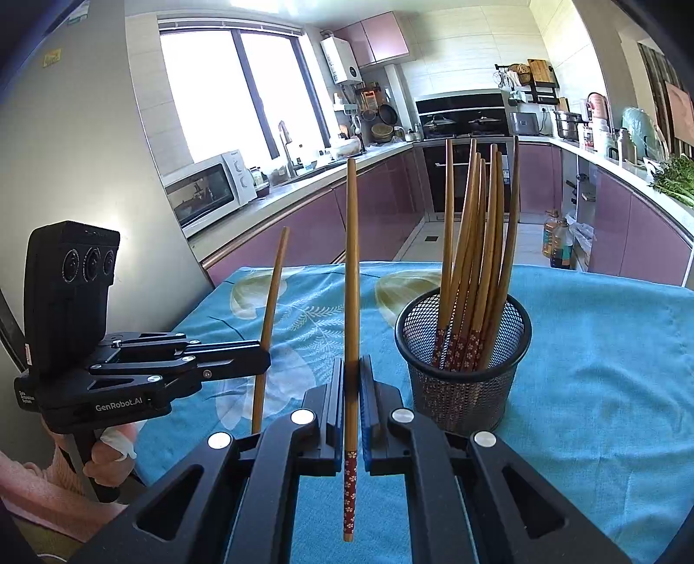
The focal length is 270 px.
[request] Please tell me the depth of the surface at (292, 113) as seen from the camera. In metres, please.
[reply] The depth is 1.789 m.
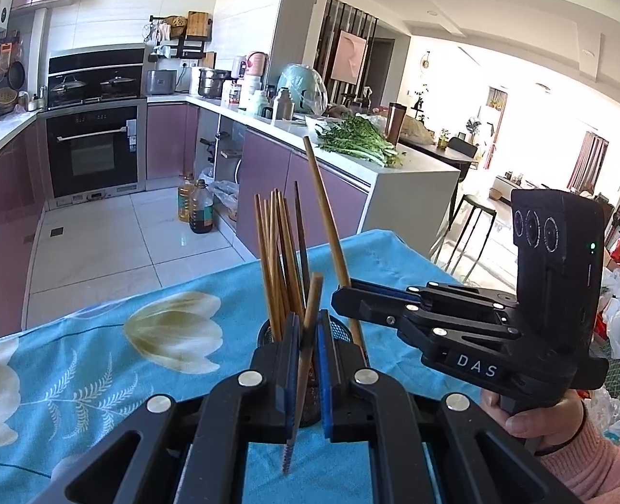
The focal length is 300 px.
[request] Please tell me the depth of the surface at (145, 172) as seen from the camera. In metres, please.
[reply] The depth is 2.098 m.
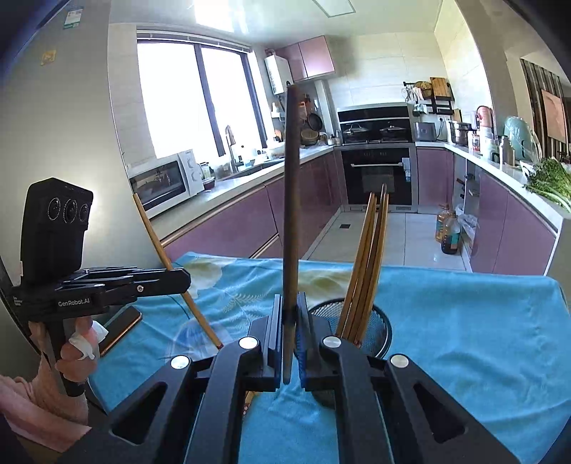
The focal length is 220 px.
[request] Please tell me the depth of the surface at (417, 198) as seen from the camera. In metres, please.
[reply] The depth is 2.043 m.
